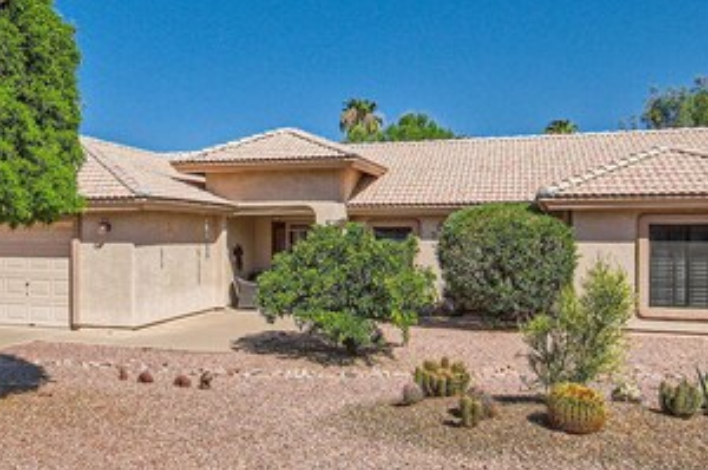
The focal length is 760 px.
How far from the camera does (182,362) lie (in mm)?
12713

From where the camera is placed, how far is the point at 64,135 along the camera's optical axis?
354 inches

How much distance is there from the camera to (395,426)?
28.3ft

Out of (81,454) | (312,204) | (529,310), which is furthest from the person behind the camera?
(312,204)

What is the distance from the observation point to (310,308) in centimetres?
1302

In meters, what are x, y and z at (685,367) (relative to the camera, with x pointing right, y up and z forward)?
(5.35, -2.15, 13.82)

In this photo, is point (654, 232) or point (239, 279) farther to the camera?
point (239, 279)

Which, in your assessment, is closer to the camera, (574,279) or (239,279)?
(574,279)

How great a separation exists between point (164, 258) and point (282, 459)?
10837 mm

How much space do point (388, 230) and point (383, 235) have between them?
0.37 meters

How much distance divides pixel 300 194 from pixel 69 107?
38.3 feet

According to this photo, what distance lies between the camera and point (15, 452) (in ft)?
23.0

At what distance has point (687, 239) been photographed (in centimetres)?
1730

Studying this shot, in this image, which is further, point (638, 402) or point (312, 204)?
point (312, 204)

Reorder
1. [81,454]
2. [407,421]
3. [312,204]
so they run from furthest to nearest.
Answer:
[312,204], [407,421], [81,454]

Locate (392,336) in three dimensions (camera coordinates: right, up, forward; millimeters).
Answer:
(737, -2149, 16698)

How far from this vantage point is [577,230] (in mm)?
17792

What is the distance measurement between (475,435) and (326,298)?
5149mm

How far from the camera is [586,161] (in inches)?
895

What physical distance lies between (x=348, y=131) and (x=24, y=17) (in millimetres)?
40089

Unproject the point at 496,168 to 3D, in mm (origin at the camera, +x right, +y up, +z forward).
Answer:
(3935, 1921, 22599)

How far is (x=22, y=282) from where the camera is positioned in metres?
16.4

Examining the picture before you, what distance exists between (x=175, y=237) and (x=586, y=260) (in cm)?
929
